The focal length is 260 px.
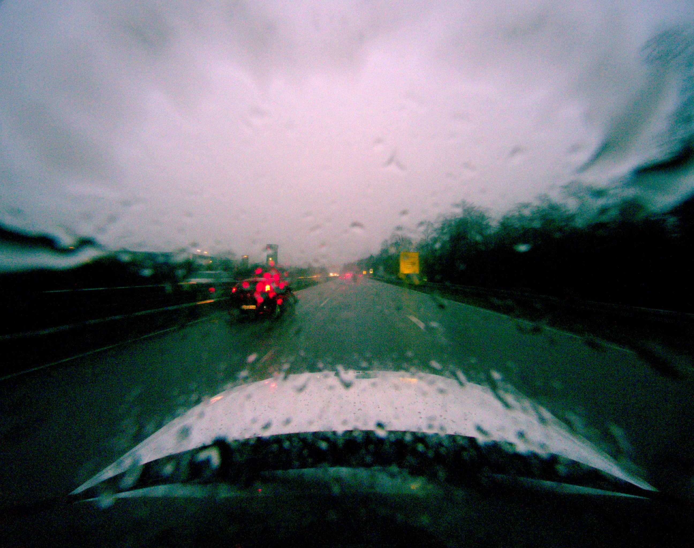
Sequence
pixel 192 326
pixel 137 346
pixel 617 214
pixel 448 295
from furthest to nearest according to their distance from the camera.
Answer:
pixel 617 214 > pixel 448 295 > pixel 192 326 > pixel 137 346

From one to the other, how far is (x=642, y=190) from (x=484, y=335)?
34972 millimetres

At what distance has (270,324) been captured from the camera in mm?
7845

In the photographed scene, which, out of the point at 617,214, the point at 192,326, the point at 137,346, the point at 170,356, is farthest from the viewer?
the point at 617,214

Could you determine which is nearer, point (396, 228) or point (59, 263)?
point (59, 263)

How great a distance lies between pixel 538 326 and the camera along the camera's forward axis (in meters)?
7.58

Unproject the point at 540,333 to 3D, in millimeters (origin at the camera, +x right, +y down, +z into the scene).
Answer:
(4860, 1538, 6679)

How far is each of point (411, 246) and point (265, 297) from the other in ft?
122

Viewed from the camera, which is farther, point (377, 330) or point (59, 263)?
point (59, 263)

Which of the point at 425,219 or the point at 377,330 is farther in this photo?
the point at 425,219

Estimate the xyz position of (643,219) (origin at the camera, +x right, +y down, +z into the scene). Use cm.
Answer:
(3007, -542, 2678)

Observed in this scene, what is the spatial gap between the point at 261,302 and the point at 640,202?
3835cm

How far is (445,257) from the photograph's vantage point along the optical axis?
134 ft

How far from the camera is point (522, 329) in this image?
706cm

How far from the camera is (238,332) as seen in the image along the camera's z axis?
7202 millimetres

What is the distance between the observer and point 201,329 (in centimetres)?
713

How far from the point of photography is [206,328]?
7.14m

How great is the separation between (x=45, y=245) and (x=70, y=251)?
5.78 feet

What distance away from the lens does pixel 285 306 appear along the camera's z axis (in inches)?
403

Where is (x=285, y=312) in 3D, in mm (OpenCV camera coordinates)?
(-2551, 1525, 9903)

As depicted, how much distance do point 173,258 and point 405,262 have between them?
165 ft

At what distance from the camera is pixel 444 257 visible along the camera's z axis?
4111cm

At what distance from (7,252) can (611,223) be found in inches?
2336
